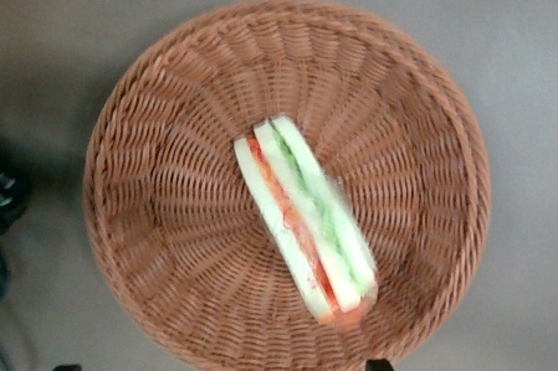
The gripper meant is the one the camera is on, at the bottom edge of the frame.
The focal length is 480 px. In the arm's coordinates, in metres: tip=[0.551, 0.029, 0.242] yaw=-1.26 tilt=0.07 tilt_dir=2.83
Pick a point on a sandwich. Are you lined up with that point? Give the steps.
Sandwich: at (310, 221)
Spot straight below the gripper: (282, 236)
Error right in the image: about 0.018 m
Error up in the image: about 0.009 m
Image right, in the arm's axes = (cos(yaw), sin(yaw)) = (cos(-1.26), sin(-1.26)) = (0.306, -0.952)
Image up, in the arm's axes = (-sin(yaw), cos(yaw)) = (0.952, 0.306)
Move = error right * image right + error up * image up = 0.018 * (0.306, -0.952) + 0.009 * (0.952, 0.306) = (0.014, -0.014) m
Target = tip + move = (0.551, 0.029) + (0.014, -0.014) = (0.565, 0.015) m
Distance to move = sqrt(0.014^2 + (-0.014)^2) = 0.01980 m
Lined up (within 0.02 m)? 0.01980 < 0.02, so yes
